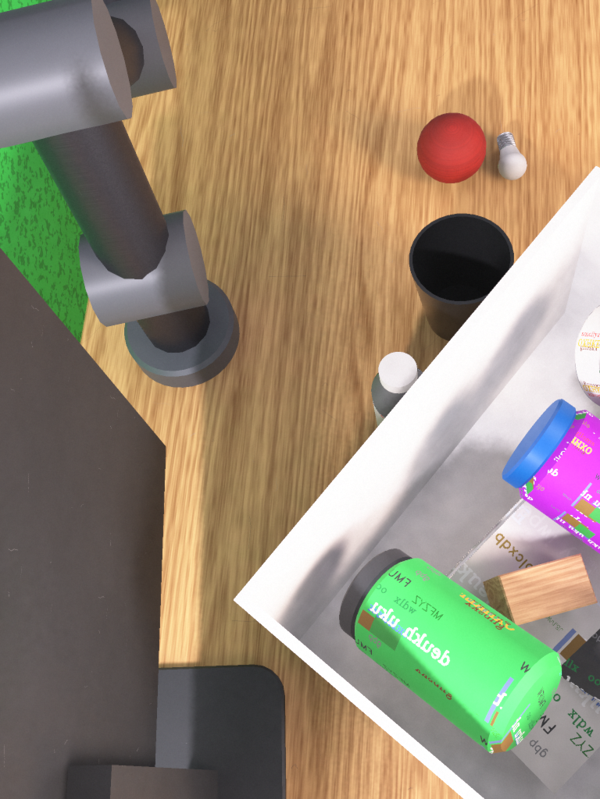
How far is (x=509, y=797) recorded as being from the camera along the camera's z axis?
0.753m

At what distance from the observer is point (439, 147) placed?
913 millimetres

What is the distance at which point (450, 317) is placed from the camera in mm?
838

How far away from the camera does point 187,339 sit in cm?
88.3

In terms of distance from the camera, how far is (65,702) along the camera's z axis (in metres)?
0.544

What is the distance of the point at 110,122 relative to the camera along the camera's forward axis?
64.4 cm

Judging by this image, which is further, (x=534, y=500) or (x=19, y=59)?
(x=534, y=500)

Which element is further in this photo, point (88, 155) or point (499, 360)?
point (499, 360)

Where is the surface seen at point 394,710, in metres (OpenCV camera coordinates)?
(0.077, 0.253, 0.789)

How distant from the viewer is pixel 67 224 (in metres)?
1.356

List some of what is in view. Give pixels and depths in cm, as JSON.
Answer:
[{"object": "block", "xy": [541, 590], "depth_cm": 68.4}, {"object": "ball", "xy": [451, 147], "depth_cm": 90.9}]

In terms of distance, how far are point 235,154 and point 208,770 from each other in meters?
0.606

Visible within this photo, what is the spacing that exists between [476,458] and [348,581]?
0.514 ft

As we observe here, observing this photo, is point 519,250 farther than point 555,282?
Yes

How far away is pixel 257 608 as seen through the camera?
2.022 feet

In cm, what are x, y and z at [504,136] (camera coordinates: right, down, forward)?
(20.1, -25.9, 95.3)

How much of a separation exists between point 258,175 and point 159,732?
54.9cm

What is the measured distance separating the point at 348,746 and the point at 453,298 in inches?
16.22
